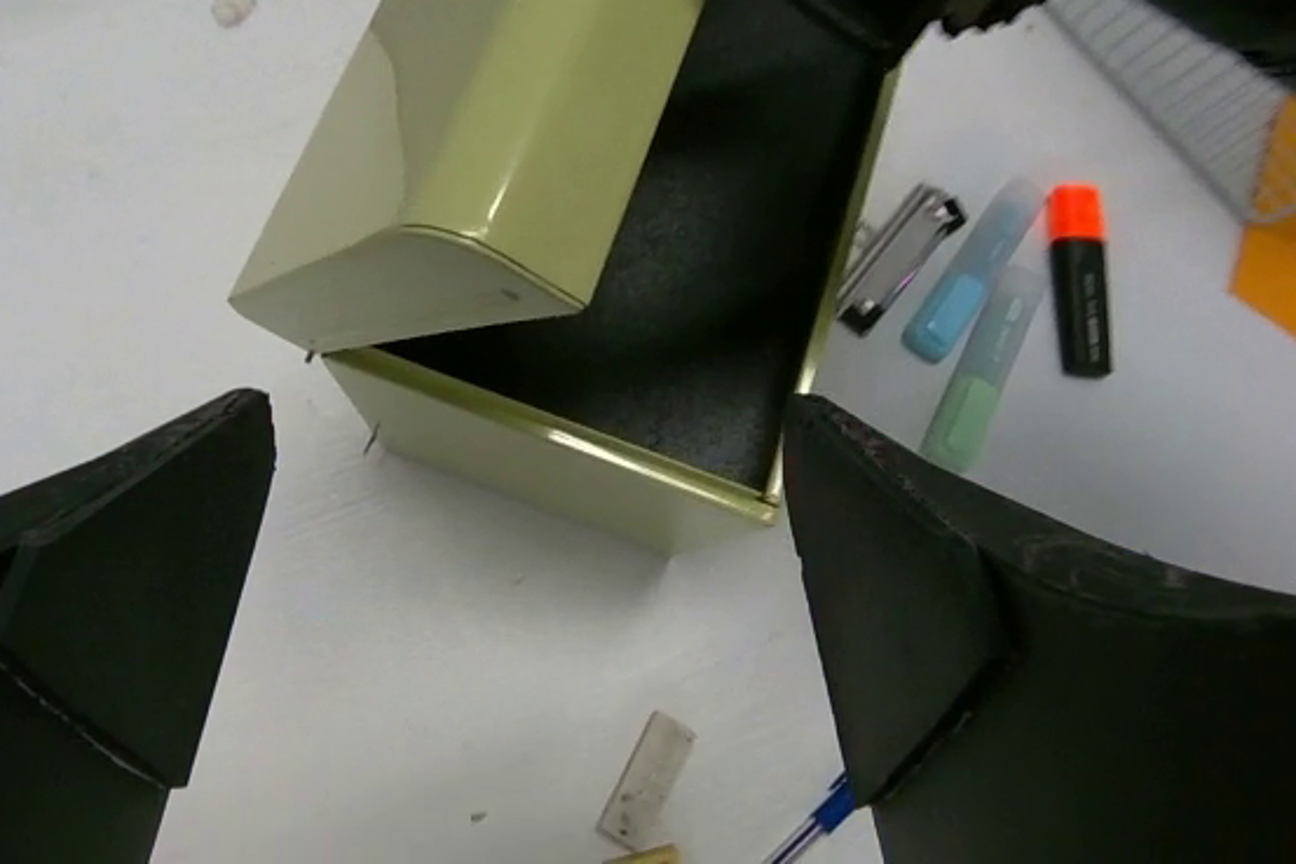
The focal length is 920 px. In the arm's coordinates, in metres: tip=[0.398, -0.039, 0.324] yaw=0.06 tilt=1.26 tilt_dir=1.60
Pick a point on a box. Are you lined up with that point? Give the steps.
Box: pixel (556, 242)
Where the gripper would land, going straight down: (498, 585)
Gap right in the image ≈ 0.006 m
Gap up in the image ≈ 0.029 m
Image right, in the arm's axes = (cos(yaw), sin(yaw)) = (cos(0.06), sin(0.06)) = (0.998, 0.060)
Image up, in the arm's axes = (-sin(yaw), cos(yaw)) = (-0.060, 0.998)
Move = gap right × image right + gap up × image up = 0.006 × (0.998, 0.060) + 0.029 × (-0.060, 0.998) = (0.004, 0.029) m
Goal = tip + move = (0.398, -0.039) + (0.004, 0.029) = (0.402, -0.010) m
Length of the move = √(0.004² + 0.029²) = 0.029 m
Lined up (within 0.02 m)? 0.029 ≥ 0.02, so no
